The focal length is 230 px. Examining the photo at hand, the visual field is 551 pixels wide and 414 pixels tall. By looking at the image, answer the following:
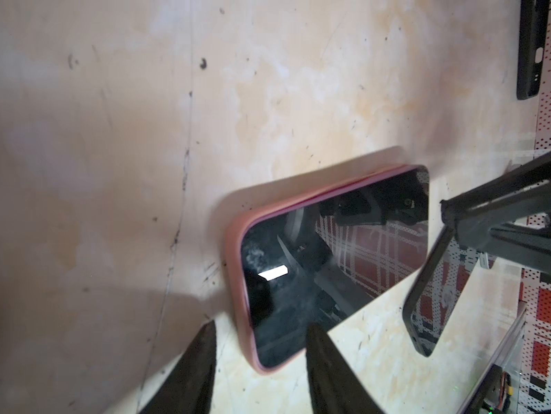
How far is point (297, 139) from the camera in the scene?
0.12 m

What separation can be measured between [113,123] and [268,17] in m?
0.08

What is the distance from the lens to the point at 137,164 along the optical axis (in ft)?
0.26

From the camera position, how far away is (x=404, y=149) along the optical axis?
179mm

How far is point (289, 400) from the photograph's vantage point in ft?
0.45

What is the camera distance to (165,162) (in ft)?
0.28

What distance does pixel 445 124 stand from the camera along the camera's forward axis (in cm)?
21.5

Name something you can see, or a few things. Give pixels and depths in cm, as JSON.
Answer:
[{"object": "pink phone case", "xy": [234, 273], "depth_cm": 9.9}]

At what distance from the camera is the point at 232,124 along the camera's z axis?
9.7 centimetres

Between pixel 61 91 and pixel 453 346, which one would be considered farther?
pixel 453 346

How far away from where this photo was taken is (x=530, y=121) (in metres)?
0.41

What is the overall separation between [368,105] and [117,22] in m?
0.13

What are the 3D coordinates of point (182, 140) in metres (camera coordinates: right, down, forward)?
(-0.036, -0.024, 0.086)

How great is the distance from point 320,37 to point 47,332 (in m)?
0.16

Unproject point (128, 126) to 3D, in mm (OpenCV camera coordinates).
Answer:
(-50, -26, 76)

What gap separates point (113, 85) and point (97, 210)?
3.9 centimetres

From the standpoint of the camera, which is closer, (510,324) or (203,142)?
(203,142)

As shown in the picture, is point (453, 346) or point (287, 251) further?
point (453, 346)
